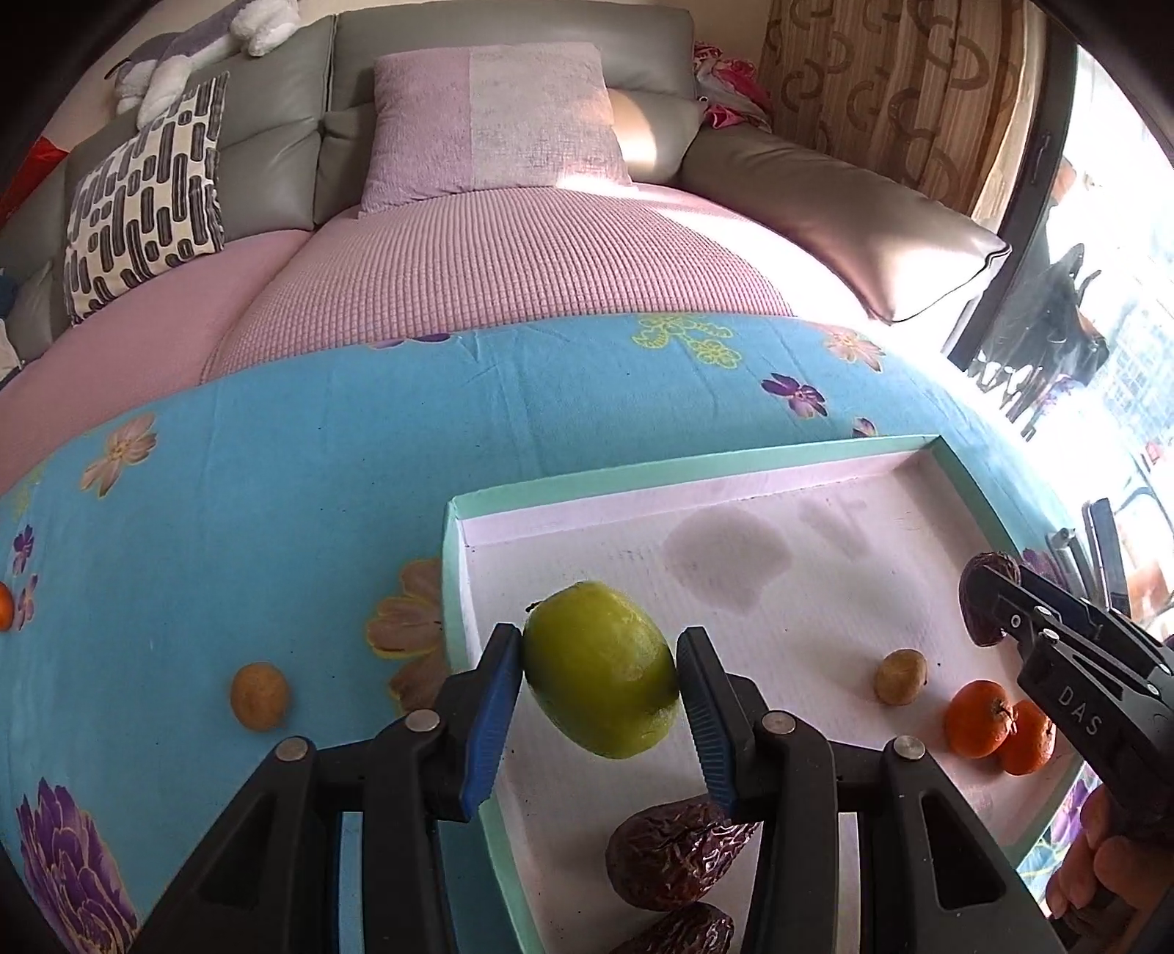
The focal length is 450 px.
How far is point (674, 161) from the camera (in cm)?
67.3
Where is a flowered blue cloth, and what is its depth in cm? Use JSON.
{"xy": [263, 511], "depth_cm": 18.1}
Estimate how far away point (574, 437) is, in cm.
22.8
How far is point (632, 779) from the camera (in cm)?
13.4
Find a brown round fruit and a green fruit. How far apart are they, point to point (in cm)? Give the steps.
Brown round fruit: at (258, 693), depth ≈ 11.9 cm
Green fruit: at (596, 664), depth ≈ 10.3 cm
Gap in the image plane ≈ 12.4 cm
Depth gap = 11.9 - 10.3 = 1.6 cm
Straight-line distance = √(gap in the image plane² + depth gap²) = √(12.4² + 1.6²) = 12.5 cm
